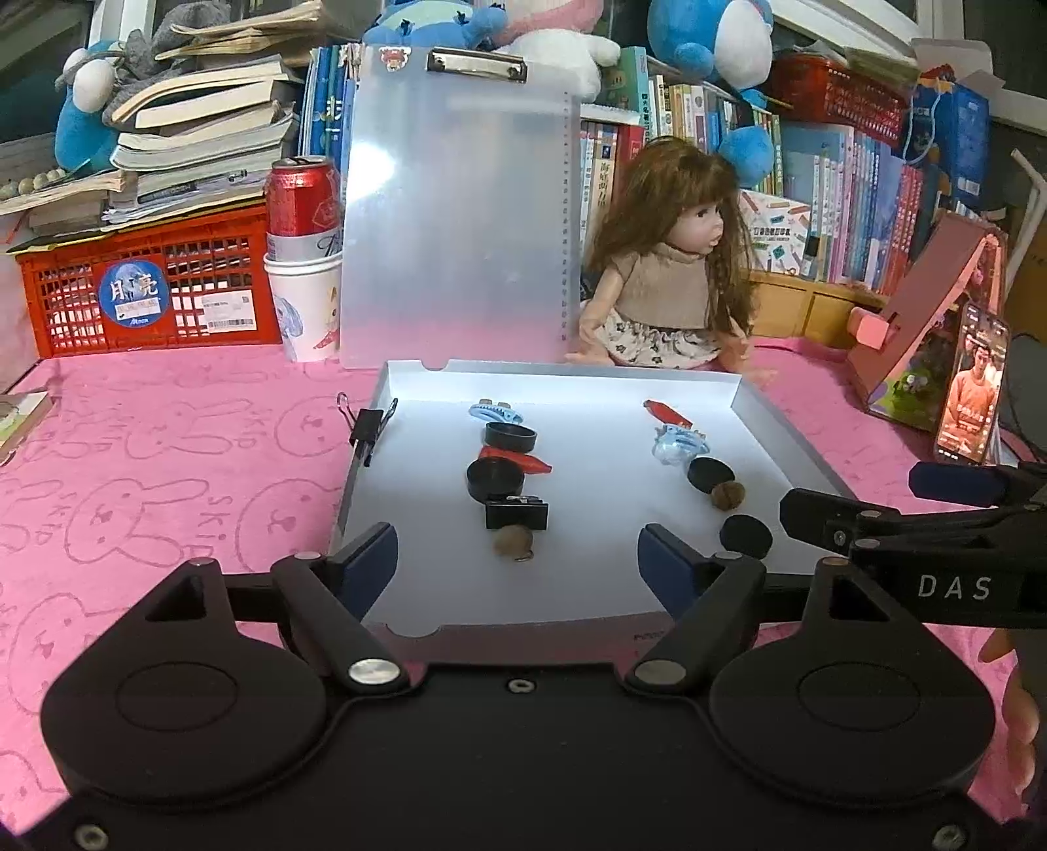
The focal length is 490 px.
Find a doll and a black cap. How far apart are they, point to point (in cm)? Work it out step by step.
Doll: at (668, 289), depth ~ 45.4 cm
Black cap: at (496, 478), depth ~ 28.7 cm
Difference in the image plane ~ 22.5 cm
Depth difference = 45.4 - 28.7 = 16.7 cm
Straight-line distance = sqrt(difference in the image plane**2 + depth difference**2) = sqrt(22.5**2 + 16.7**2) = 28.0 cm
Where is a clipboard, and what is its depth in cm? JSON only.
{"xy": [459, 210], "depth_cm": 42.3}
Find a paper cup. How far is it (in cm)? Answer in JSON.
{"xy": [305, 270], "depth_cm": 37.5}
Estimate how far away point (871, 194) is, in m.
0.53
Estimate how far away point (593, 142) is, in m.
0.47
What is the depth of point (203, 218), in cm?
36.9
